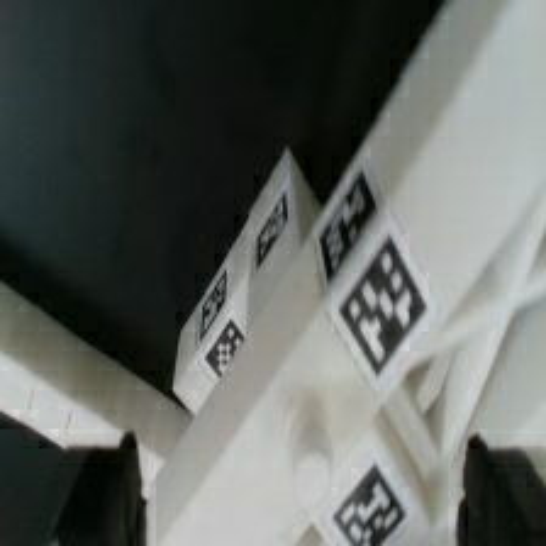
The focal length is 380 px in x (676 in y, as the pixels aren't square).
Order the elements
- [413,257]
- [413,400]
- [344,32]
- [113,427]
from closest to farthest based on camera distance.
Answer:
[413,257] < [413,400] < [344,32] < [113,427]

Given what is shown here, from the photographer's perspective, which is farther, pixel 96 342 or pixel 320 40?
pixel 96 342

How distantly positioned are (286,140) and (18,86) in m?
0.136

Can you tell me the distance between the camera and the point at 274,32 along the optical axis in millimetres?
192

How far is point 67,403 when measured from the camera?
210mm

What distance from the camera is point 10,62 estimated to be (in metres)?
0.190

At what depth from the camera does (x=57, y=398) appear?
208 millimetres

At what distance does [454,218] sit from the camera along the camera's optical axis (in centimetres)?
11.2

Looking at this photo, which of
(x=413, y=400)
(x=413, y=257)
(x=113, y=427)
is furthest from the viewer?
(x=113, y=427)

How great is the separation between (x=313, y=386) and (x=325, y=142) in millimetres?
102

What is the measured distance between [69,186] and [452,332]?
0.627 ft

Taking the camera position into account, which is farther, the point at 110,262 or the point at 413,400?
the point at 110,262

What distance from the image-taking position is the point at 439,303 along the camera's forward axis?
11.9cm

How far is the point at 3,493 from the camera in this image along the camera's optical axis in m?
0.259

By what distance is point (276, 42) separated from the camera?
19.3 cm

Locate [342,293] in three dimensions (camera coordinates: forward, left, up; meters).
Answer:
(0.118, -0.020, -0.004)

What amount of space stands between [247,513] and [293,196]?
0.080 meters

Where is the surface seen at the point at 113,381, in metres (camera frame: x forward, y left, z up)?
(0.230, 0.097, -0.038)

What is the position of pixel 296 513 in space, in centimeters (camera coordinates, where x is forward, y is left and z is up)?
(14.0, -0.7, -5.0)

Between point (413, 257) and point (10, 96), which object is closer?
point (413, 257)

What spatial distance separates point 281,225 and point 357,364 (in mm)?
62

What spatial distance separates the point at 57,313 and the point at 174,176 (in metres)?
0.087

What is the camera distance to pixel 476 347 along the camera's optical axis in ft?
0.463
